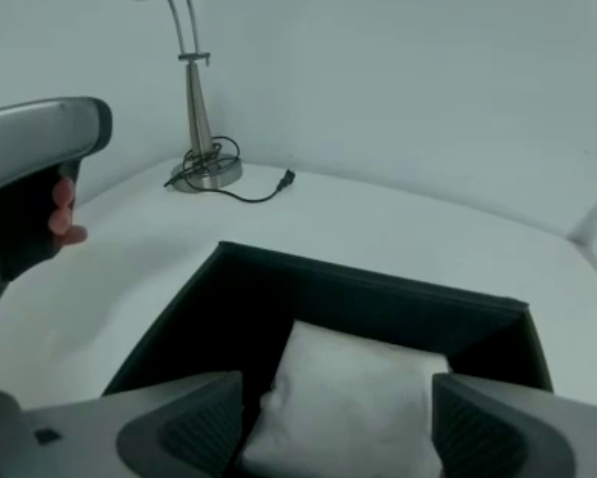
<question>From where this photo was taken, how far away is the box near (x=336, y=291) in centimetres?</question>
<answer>roughly 14.1 cm</answer>
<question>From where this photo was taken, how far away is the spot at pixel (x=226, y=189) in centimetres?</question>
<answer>roughly 44.8 cm</answer>
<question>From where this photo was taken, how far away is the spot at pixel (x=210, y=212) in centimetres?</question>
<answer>roughly 38.2 cm</answer>
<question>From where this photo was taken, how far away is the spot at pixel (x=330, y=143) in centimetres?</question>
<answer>roughly 47.6 cm</answer>
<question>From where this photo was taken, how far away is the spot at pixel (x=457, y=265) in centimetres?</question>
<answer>roughly 26.3 cm</answer>
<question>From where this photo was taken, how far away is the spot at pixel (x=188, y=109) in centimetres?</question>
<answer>roughly 40.3 cm</answer>
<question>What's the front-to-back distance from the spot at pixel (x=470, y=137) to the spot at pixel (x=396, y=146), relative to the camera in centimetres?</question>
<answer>roughly 7.9 cm</answer>
